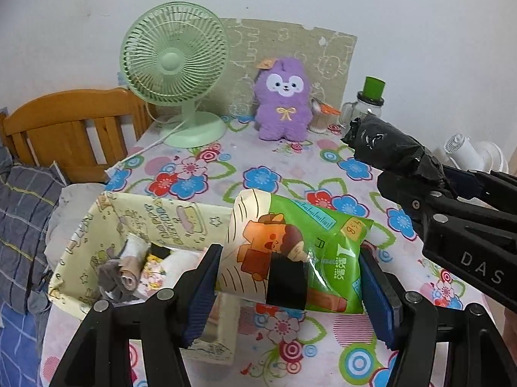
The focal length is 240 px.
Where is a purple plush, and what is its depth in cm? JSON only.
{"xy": [281, 89], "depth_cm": 52.8}
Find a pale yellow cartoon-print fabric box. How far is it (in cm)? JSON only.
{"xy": [169, 223], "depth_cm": 25.9}
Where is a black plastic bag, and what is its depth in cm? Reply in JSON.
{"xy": [377, 142], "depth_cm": 13.9}
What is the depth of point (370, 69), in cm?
60.1
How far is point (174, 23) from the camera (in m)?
0.295
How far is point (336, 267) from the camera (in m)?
0.101
